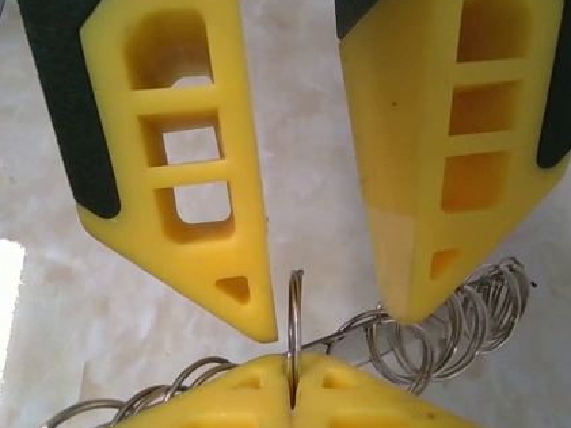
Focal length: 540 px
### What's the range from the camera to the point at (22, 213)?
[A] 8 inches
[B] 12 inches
B

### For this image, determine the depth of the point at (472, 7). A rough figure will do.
3 inches.

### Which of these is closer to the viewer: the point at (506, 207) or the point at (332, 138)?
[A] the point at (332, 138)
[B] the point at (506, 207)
B

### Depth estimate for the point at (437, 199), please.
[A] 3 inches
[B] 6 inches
A

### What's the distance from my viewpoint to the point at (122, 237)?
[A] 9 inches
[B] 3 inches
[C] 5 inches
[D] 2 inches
B

